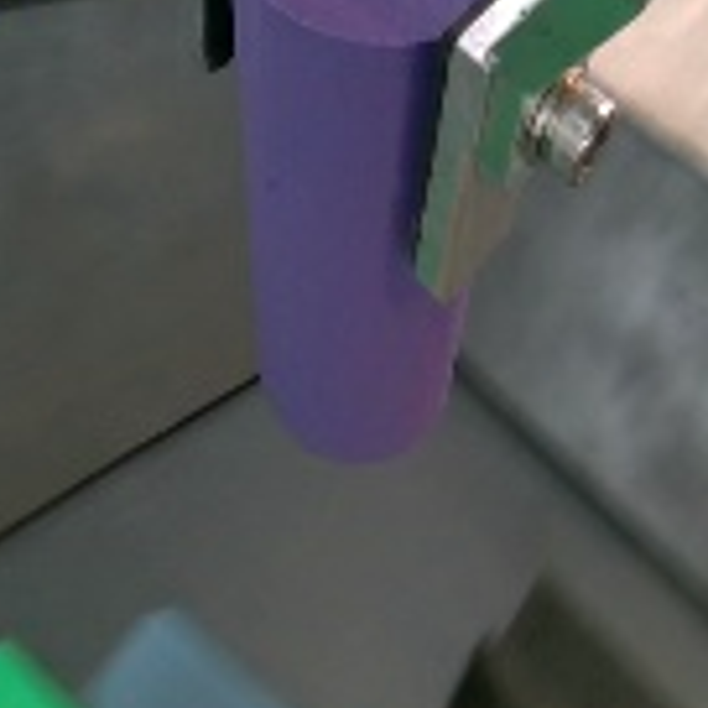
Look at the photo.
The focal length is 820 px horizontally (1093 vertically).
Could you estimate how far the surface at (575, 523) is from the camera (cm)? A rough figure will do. The camera is 59 cm from the surface at (575, 523).
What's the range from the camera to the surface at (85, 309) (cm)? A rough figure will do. The surface at (85, 309) sits about 47 cm away.
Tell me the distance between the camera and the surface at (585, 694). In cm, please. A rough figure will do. Around 48 cm.
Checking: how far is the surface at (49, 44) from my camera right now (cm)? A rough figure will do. Maybe 46 cm.
